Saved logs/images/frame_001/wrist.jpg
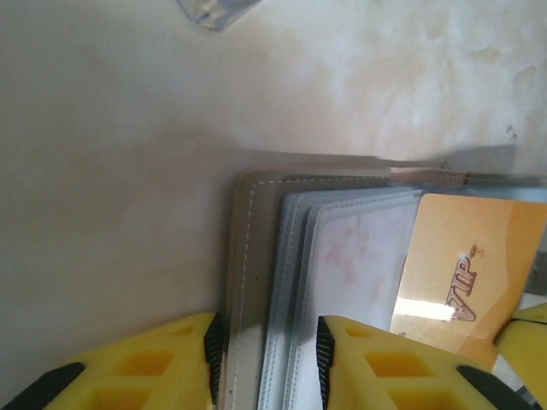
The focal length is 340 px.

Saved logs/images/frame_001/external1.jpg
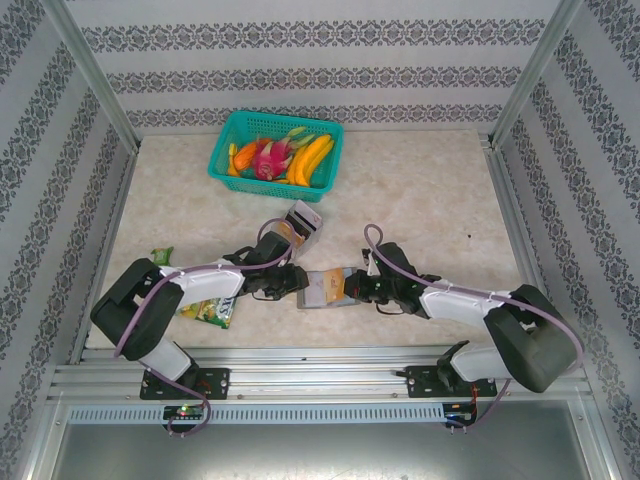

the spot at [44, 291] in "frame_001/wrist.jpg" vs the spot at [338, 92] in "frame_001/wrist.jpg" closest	the spot at [44, 291] in "frame_001/wrist.jpg"
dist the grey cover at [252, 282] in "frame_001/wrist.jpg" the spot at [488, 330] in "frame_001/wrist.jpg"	11.0 cm
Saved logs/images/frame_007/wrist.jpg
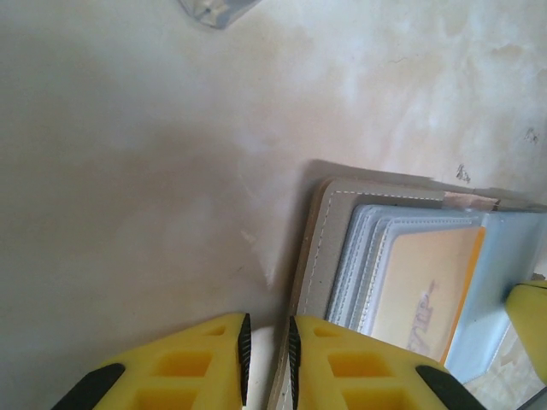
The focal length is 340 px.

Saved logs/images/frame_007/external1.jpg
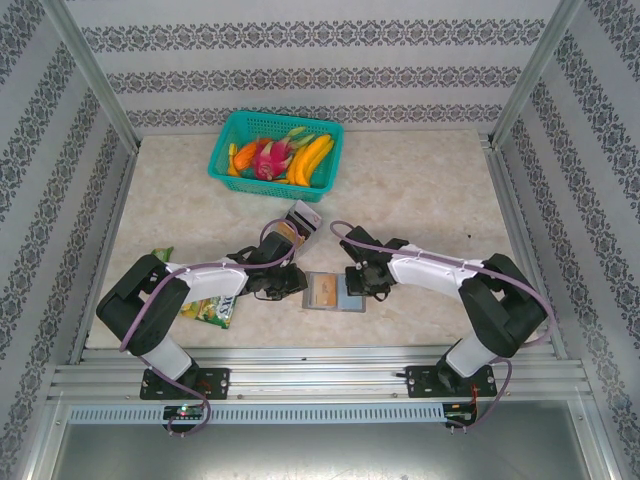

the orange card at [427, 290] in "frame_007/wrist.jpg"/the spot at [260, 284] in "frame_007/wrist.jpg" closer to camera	the spot at [260, 284] in "frame_007/wrist.jpg"
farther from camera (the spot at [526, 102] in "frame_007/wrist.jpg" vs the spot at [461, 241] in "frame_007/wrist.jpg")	the spot at [526, 102] in "frame_007/wrist.jpg"
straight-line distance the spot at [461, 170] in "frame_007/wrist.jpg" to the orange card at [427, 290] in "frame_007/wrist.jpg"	5.0 cm
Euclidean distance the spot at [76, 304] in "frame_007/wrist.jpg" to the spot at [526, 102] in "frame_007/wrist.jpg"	17.9 cm
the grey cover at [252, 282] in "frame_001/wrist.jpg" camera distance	9.2 cm
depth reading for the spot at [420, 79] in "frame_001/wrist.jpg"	11.5 cm
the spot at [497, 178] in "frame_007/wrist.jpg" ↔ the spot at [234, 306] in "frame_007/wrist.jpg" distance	13.1 cm
